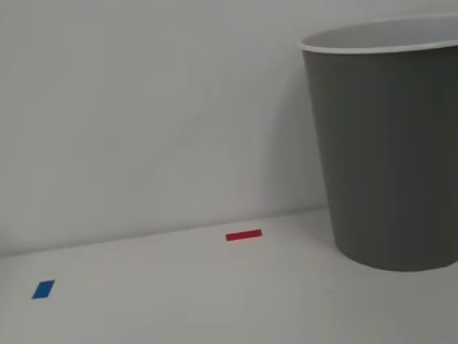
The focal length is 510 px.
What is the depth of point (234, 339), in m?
0.46
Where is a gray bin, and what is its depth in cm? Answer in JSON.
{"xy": [406, 154], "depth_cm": 44.9}
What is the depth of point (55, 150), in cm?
60.8
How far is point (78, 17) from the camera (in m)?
0.55
